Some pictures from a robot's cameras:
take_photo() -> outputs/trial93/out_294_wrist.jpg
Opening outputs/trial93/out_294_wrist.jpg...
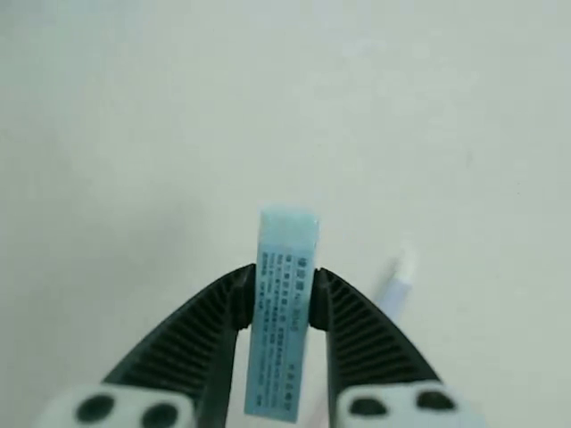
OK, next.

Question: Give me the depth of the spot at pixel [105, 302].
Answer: 0.24 m

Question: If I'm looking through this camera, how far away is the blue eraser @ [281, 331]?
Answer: 0.13 m

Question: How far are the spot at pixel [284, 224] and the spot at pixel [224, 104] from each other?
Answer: 0.14 m

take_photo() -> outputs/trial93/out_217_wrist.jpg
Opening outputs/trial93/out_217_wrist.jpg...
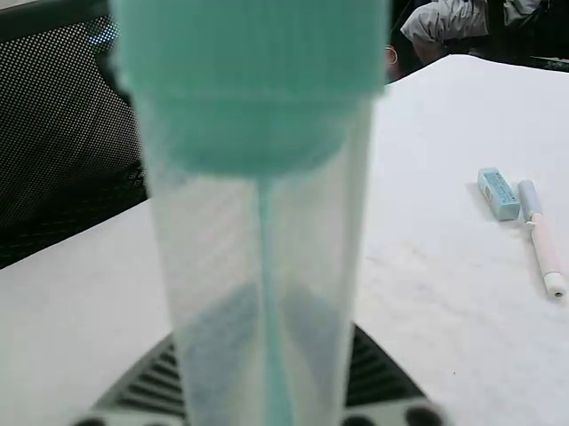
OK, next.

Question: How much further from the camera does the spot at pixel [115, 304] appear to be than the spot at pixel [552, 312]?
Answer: 0.07 m

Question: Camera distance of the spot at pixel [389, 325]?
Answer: 0.26 m

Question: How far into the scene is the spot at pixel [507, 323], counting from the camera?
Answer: 0.25 m

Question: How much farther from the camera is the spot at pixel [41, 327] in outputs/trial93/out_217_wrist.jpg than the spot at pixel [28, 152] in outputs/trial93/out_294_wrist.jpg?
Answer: 0.07 m

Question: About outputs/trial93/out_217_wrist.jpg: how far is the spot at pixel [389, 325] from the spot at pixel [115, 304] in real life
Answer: 0.21 m

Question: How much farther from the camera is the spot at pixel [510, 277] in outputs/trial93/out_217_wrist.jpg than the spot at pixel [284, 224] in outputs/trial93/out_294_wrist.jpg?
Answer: 0.14 m

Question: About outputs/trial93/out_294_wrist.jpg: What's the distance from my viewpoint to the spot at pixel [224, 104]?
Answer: 0.25 m

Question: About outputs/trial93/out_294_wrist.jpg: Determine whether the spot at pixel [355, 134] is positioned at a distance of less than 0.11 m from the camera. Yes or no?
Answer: No

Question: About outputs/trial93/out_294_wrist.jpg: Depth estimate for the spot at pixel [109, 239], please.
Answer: 0.24 m

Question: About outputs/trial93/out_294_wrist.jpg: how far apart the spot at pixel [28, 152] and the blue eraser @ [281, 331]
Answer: 0.21 m

